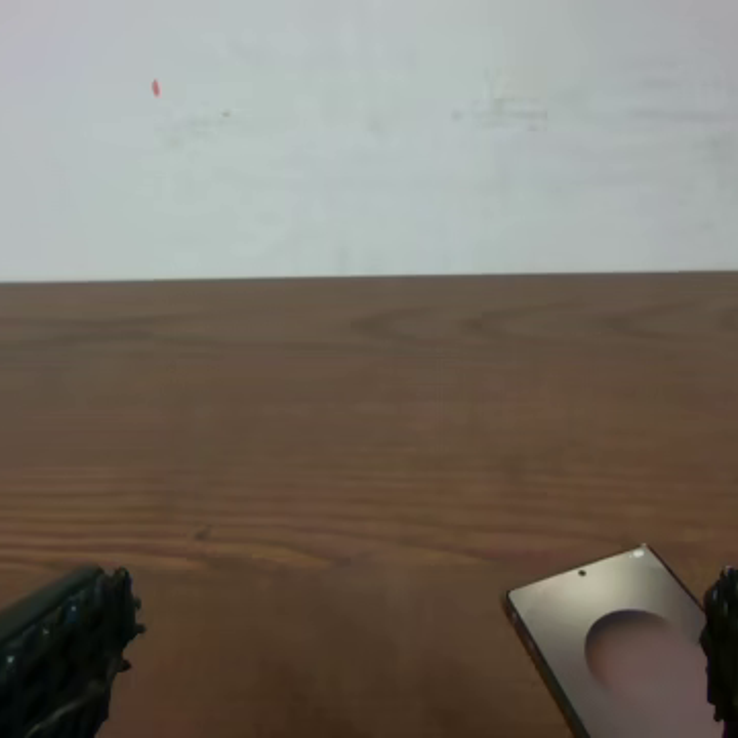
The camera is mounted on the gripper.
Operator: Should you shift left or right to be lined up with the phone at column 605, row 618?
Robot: right
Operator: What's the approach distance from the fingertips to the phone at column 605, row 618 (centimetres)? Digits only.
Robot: 13.8
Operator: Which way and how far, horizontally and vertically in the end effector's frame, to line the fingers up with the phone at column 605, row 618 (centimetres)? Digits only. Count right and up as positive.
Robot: (7.9, -14.8)
